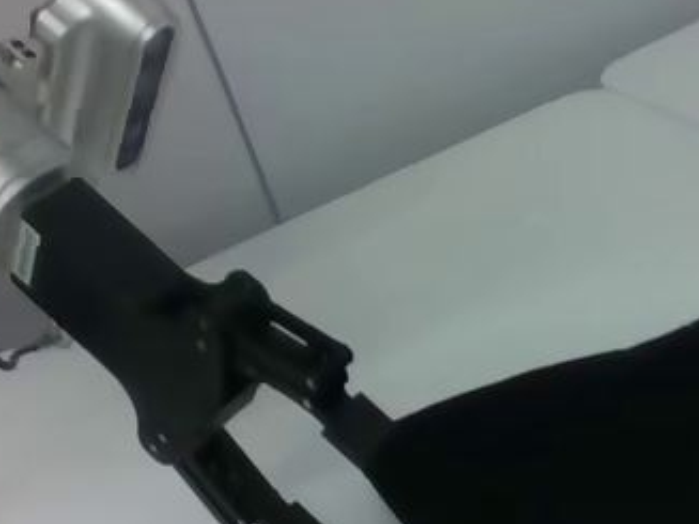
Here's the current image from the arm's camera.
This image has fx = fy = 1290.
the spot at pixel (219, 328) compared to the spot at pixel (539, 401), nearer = The spot at pixel (219, 328).
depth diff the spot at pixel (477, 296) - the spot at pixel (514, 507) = 16.0 cm.
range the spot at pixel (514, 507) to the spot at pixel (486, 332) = 13.9 cm.
